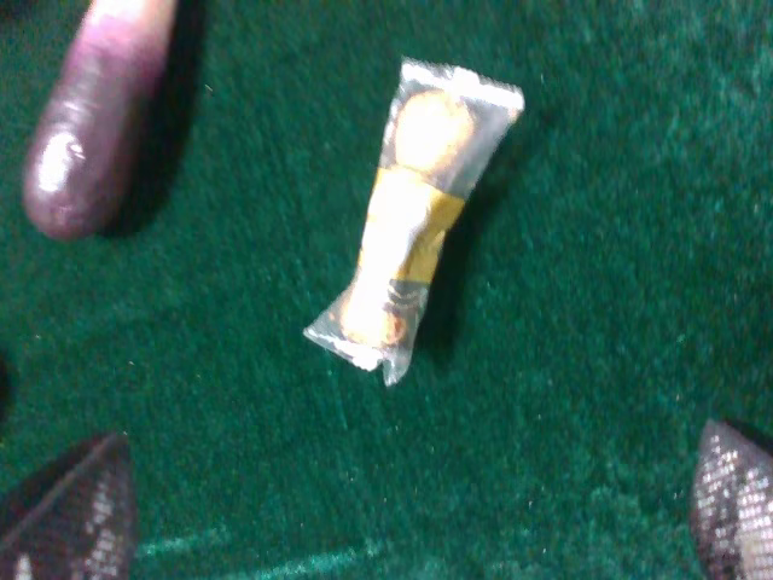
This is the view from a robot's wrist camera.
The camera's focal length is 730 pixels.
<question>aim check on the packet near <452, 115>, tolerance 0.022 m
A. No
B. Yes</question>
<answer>A.</answer>
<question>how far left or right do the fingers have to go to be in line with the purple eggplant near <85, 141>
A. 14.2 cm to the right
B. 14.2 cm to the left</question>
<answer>B.</answer>
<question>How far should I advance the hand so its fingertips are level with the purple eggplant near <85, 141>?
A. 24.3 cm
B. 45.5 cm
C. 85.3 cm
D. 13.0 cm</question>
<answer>A.</answer>
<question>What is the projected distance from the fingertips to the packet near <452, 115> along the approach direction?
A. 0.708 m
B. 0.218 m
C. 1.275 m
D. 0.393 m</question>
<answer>B.</answer>
